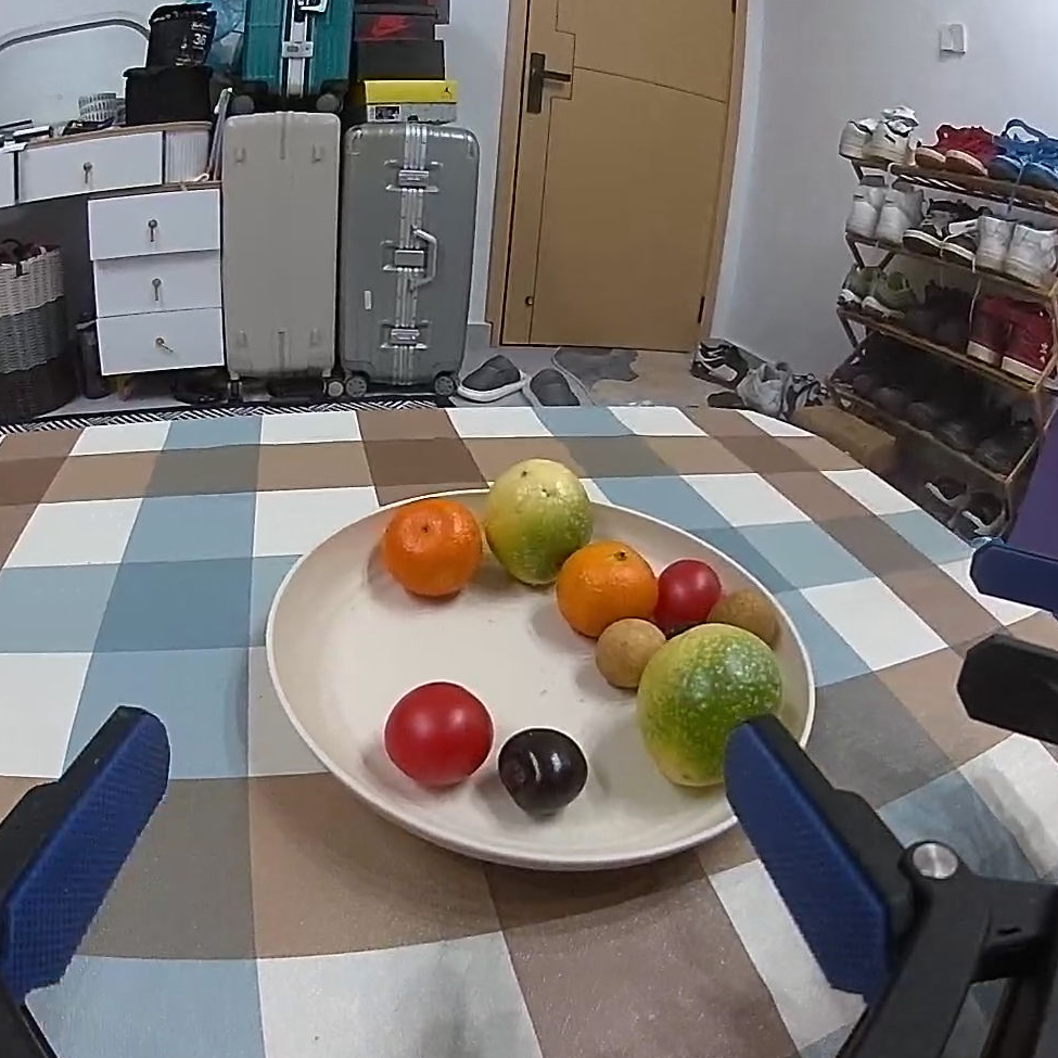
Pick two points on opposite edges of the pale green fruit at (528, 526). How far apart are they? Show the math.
True size ≈ 4.9 cm
Edges: (496, 559), (577, 477)
Size in the image = √((577 - 496)² + (559 - 477)²) = 115 px
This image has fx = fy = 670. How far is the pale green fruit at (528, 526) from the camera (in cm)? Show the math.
Depth = focal length · true size / size in the image = 670 · 4.9 / 115 = 28.5 cm
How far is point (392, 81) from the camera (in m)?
1.48
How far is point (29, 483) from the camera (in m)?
0.35
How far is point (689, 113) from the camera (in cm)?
200.4
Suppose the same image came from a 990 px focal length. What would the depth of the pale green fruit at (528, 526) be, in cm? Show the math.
Depth = focal length · true size / size in the image = 990 · 4.9 / 115 = 42.2 cm
